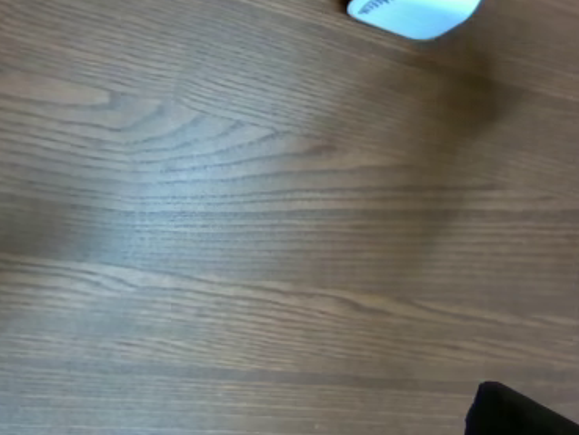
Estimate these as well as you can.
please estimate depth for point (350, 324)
about 450 mm
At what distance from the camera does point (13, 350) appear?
about 331 mm
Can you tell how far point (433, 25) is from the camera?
about 428 mm
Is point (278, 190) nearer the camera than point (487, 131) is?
yes
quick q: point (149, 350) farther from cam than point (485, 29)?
no
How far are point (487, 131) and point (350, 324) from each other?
about 222 mm
